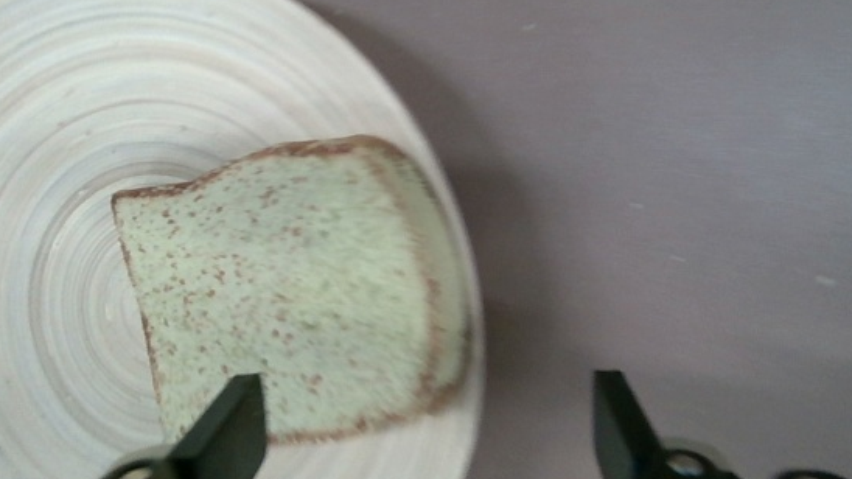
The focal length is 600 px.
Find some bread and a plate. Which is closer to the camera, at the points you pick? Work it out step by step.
Bread: pixel (293, 291), depth ≈ 20.6 cm
Plate: pixel (106, 89), depth ≈ 24.5 cm
Comparison: 20.6 < 24.5
Closer to the camera: bread
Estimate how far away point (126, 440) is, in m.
0.26
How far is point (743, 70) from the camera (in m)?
0.23
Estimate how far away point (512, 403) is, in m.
0.24
